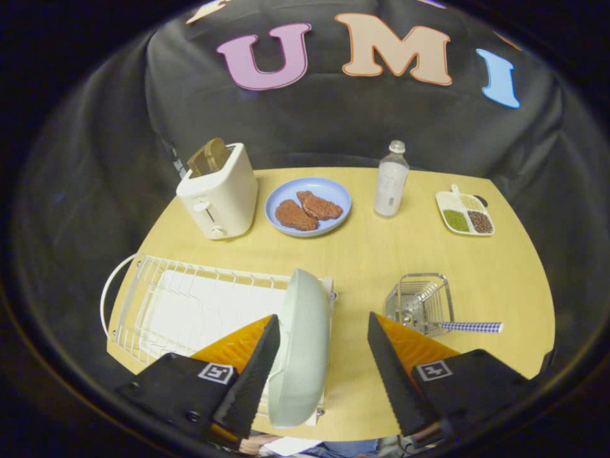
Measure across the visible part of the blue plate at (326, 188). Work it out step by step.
Real size ≈ 20.8 cm
Edges: (267, 217), (350, 196)
Size in the image = √((350 − 267)² + (217 − 196)²) = 86 px
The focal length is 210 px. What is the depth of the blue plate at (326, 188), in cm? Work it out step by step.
Distance from the camera = focal length × real size ÷ size in the image = 210 × 20.8 ÷ 86 = 50.8 cm
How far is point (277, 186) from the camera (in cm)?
58.2
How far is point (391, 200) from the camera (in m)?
0.423
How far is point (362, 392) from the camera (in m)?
0.240
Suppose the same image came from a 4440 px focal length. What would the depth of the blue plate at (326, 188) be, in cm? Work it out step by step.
Distance from the camera = focal length × real size ÷ size in the image = 4440 × 20.8 ÷ 86 = 1073.9 cm
